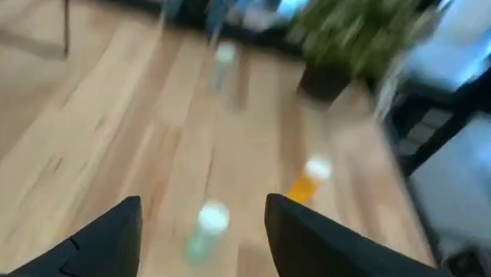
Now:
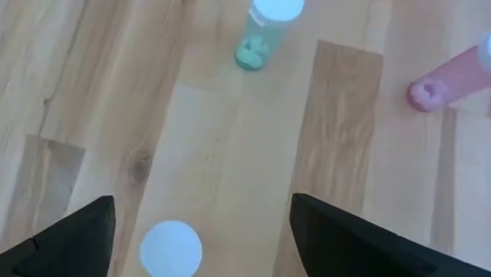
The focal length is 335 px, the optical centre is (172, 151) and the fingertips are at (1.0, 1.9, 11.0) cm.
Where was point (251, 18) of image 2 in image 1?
[197, 227]
